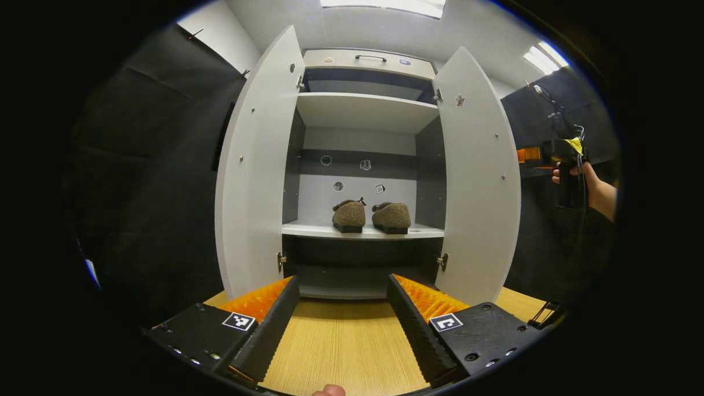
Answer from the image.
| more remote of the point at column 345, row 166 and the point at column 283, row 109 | the point at column 345, row 166 |
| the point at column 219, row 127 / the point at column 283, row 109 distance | 0.820 meters |
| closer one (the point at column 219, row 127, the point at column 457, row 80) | the point at column 457, row 80 |
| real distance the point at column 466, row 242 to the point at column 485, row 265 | 0.091 meters |
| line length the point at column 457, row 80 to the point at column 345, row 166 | 0.546 meters |
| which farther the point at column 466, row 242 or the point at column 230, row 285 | the point at column 466, row 242 |
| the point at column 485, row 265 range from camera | 0.288 meters |
